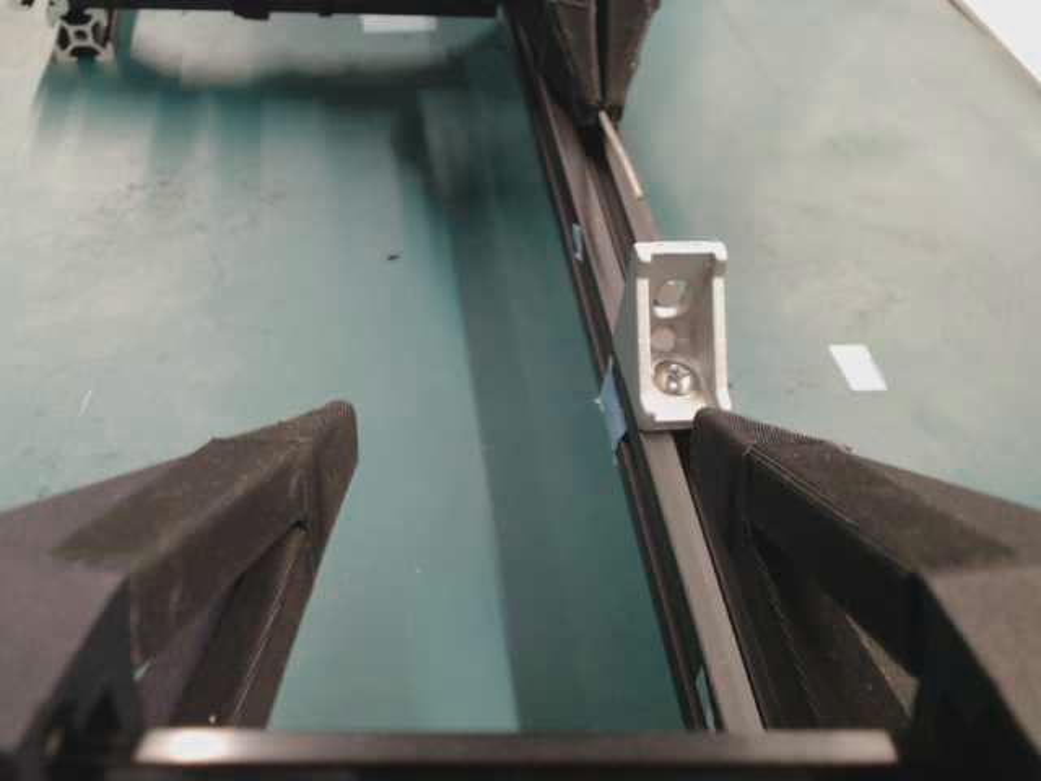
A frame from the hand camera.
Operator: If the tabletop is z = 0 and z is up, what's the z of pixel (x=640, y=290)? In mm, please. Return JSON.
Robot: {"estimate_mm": 58}
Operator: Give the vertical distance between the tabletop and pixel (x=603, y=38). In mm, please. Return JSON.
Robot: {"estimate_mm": 62}
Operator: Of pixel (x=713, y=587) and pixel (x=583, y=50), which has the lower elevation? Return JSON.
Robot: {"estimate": "pixel (x=713, y=587)"}
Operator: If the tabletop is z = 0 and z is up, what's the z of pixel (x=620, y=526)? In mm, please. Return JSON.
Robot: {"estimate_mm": 0}
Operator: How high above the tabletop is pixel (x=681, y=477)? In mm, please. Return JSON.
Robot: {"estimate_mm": 36}
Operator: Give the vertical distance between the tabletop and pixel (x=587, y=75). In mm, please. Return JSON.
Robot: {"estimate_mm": 54}
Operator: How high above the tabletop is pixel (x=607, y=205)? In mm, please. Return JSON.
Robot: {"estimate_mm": 37}
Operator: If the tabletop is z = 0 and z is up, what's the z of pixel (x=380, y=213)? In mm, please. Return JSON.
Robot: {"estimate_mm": 0}
